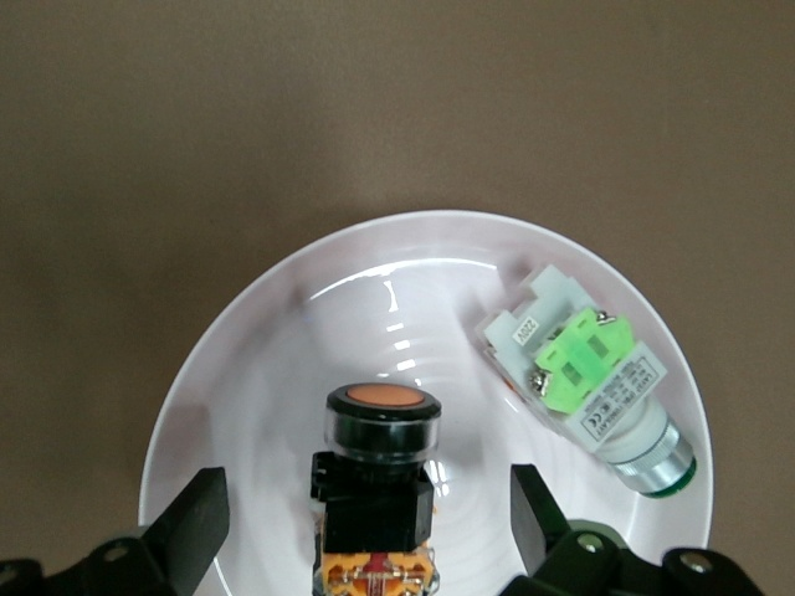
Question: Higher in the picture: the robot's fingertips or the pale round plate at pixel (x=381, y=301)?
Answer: The pale round plate at pixel (x=381, y=301).

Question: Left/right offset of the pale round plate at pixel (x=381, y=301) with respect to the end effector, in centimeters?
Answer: Right: 0.5 centimetres.

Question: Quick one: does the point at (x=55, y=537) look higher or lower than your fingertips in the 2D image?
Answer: Lower.

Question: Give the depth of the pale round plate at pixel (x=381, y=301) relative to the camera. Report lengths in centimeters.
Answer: 15.9 centimetres.

